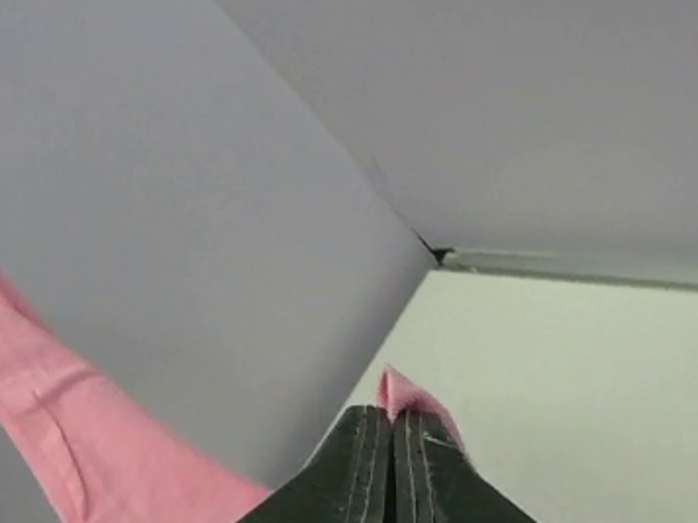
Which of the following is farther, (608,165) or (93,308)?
(93,308)

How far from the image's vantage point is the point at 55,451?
1.115ft

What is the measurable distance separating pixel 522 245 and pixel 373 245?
0.21 m

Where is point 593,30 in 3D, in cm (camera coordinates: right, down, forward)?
(20.2, -19.1, 63.1)

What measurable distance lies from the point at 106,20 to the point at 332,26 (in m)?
0.24

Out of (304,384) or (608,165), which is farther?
(304,384)

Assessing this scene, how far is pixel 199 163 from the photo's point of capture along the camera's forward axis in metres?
0.91

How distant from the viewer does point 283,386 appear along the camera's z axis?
0.99 meters

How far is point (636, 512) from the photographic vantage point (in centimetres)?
64.4

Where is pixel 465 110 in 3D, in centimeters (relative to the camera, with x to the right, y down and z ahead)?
(12.4, -15.8, 81.3)

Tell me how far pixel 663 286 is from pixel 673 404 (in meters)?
0.16

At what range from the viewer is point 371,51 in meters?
0.82

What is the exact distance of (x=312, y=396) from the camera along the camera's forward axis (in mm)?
1018

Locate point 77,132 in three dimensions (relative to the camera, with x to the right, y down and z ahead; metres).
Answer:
(-0.280, -0.133, 0.821)

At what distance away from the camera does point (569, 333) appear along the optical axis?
0.83 meters

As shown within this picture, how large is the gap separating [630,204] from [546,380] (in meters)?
0.20

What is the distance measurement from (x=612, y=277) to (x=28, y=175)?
24.91 inches

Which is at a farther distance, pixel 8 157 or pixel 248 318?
pixel 248 318

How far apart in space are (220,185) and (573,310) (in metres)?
0.43

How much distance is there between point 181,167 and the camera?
0.89m

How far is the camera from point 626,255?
852mm

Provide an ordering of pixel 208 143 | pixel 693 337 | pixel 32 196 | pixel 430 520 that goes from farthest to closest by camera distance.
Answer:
pixel 208 143, pixel 32 196, pixel 693 337, pixel 430 520

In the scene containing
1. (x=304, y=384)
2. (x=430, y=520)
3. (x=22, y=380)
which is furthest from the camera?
(x=304, y=384)
